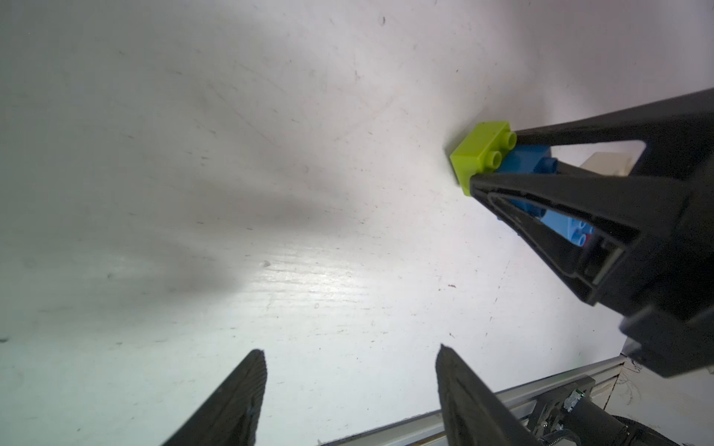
<question>What is the distance between the camera and pixel column 220, row 233?
A: 18 cm
B: 28 cm
C: 11 cm</question>
<answer>C</answer>
<question>What is the distance between the camera and pixel column 185, row 229?
A: 6 cm
B: 10 cm
C: 18 cm</question>
<answer>B</answer>
<question>What is the distance between the camera and pixel column 228, row 28?
A: 5 cm
B: 1 cm
C: 9 cm
D: 3 cm</question>
<answer>C</answer>
<question>What is the distance between the camera and pixel column 470, row 336?
A: 23 cm
B: 34 cm</question>
<answer>A</answer>
<question>What is the distance between the camera and pixel column 297, row 313?
A: 14 cm
B: 21 cm</question>
<answer>A</answer>
<question>What is the distance between the camera and pixel column 124, row 46?
A: 6 cm
B: 8 cm</question>
<answer>B</answer>
<question>quick q: pixel column 592, row 341 under 94 cm from the cam?
A: Yes
B: No</question>
<answer>A</answer>
<question>Judging from the image, how far is pixel column 592, row 341 from pixel column 297, row 313?
A: 25 cm
B: 12 cm
C: 52 cm</question>
<answer>C</answer>
